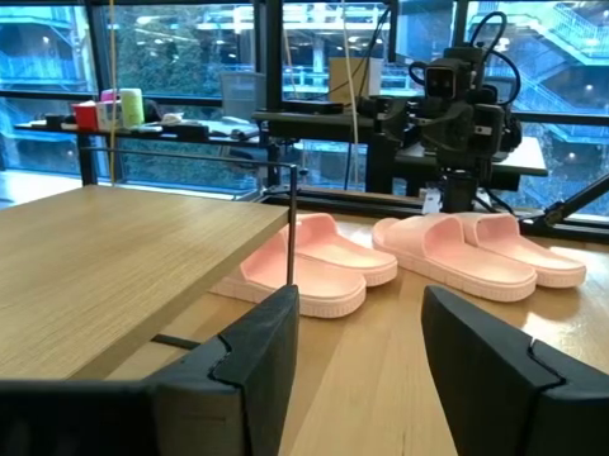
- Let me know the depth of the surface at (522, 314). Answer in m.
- 0.448 m
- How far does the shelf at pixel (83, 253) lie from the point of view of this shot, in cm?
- 23.7 cm
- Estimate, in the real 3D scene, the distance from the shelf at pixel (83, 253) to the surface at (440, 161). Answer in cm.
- 59.8 cm
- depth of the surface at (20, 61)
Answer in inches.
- 148.4 in
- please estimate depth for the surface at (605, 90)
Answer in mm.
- 2771 mm
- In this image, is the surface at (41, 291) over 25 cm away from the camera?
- No
